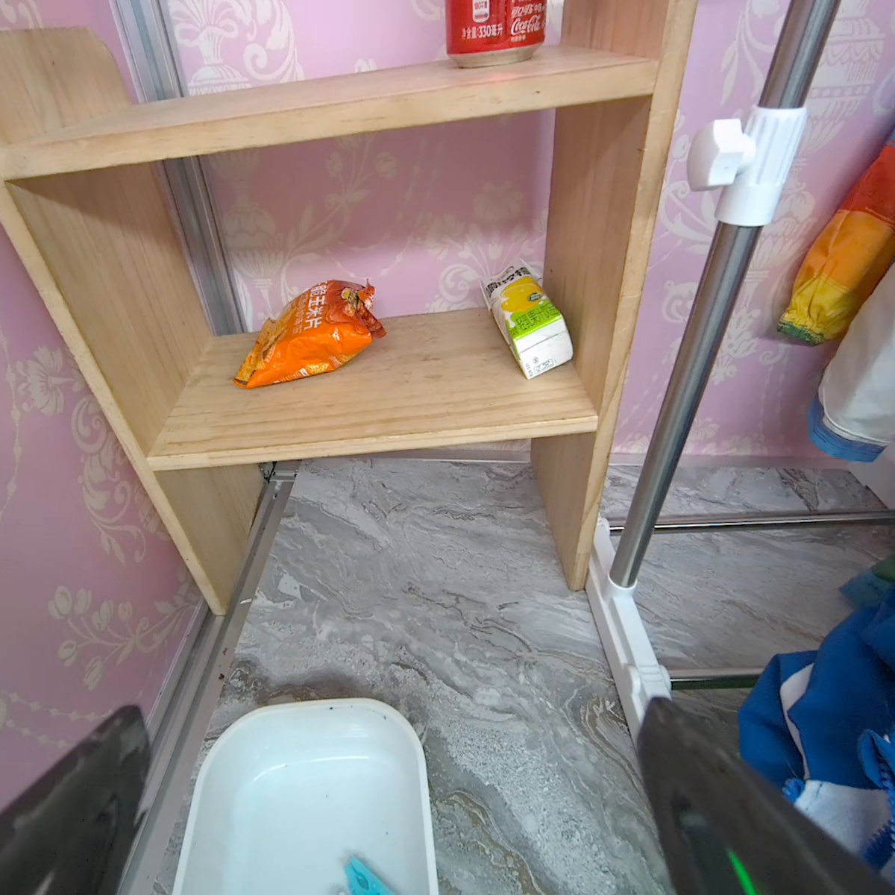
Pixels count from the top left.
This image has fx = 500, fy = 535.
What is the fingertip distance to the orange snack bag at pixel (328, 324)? 38.2 centimetres.
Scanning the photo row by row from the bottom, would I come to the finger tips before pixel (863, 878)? No.
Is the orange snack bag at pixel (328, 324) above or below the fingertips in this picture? Above.
